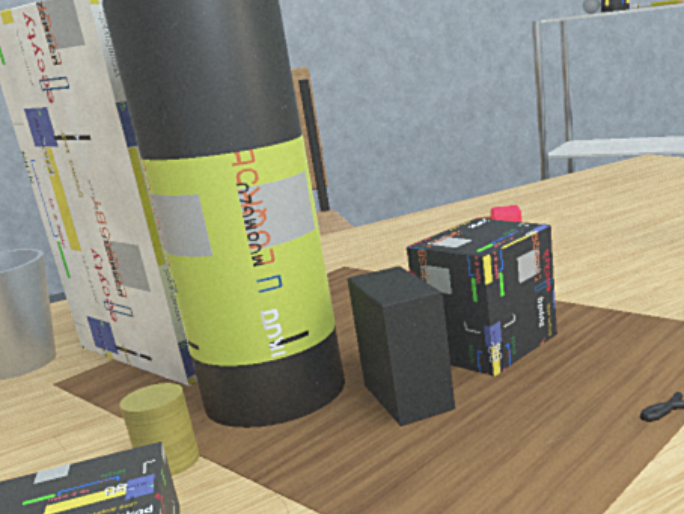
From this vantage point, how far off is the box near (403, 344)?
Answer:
389 millimeters
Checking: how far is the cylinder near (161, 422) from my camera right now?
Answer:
385 millimeters
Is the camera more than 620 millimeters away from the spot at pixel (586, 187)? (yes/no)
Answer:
yes
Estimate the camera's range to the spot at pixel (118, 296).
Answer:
533 millimeters
